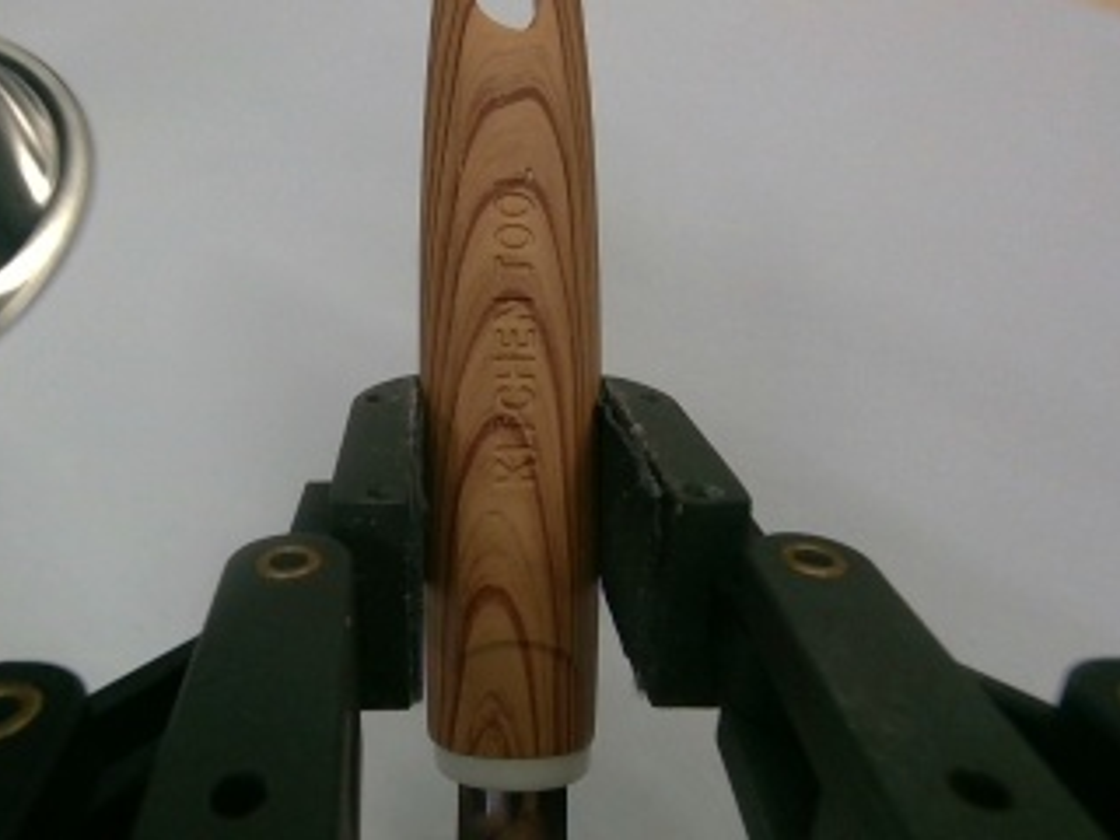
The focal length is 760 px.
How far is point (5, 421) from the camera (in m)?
0.182
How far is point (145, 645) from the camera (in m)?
0.158
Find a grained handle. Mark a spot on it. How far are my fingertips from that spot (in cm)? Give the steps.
Where the fingertips would meet: at (523, 478), depth ≈ 11.2 cm
Grained handle: at (512, 351), depth ≈ 9.5 cm
Ahead = object depth - fingertip depth = 9.5 - 11.2 = -1.7 cm
Right of the fingertips ≈ -0.3 cm
Down from the fingertips ≈ -1.7 cm
Distance = sqrt(ahead^2 + right^2 + down^2) = sqrt((-1.7)^2 + (-0.3)^2 + (-1.7)^2) = 2.4 cm
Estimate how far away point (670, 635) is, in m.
0.080
